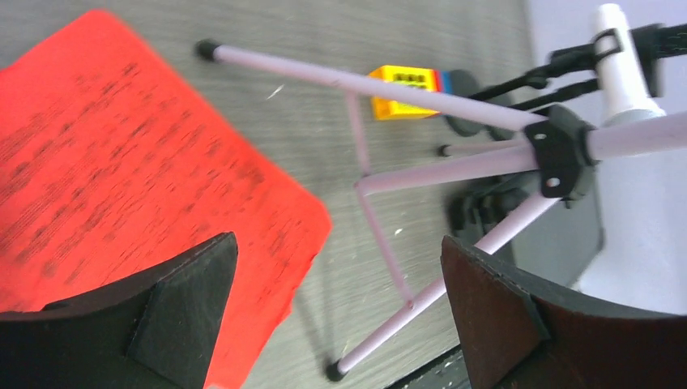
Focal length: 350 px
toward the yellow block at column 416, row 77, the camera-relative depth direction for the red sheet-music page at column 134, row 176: farther
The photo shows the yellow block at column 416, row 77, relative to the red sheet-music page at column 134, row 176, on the right.
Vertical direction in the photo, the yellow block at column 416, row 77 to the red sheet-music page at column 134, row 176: down.
